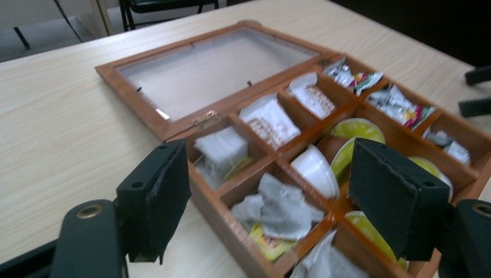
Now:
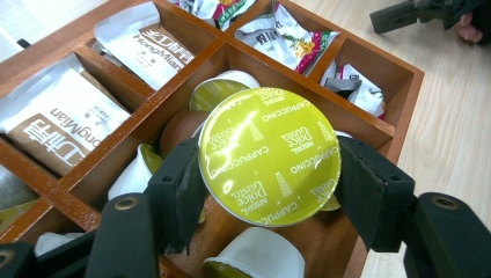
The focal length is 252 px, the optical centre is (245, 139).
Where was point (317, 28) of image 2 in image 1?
[420, 103]
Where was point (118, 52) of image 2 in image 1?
[298, 96]
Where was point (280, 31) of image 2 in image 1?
[392, 101]
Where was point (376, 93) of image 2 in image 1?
[465, 152]
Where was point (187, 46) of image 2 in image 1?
[331, 100]
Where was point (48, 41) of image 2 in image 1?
[261, 84]
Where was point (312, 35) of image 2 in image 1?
[415, 107]
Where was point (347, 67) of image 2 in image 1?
[441, 132]
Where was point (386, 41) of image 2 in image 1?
[470, 122]
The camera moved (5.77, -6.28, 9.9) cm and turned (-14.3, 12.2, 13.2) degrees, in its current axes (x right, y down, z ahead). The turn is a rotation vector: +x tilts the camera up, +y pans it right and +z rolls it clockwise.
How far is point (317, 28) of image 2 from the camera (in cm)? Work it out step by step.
In image 1: (420, 103)
Lens distortion: small
Without the rotation = (420, 103) rotated by (14.3, -12.2, -13.2) degrees = (342, 10)
Parallax in x = 342 - 317 = 25 px
Pixels from centre = 342 - 245 = 97 px
Depth = (focal length * move right - pixels from centre * move ahead) / parallax = (252 * 5.77 - 97 * 9.9) / 25 = (1454.04 - 960.3) / 25 = 493.74 / 25 = 19.7 cm
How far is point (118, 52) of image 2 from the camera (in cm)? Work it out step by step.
In image 1: (298, 96)
Lens distortion: small
Without the rotation = (298, 96) rotated by (14.3, -12.2, -13.2) degrees = (226, 23)
Parallax in x = 226 - 118 = 108 px
Pixels from centre = 226 - 245 = -19 px
Depth = (focal length * move right - pixels from centre * move ahead) / parallax = (252 * 5.77 - (-19) * 9.9) / 108 = (1454.04 - (-188.1)) / 108 = 1642.14 / 108 = 15.2 cm
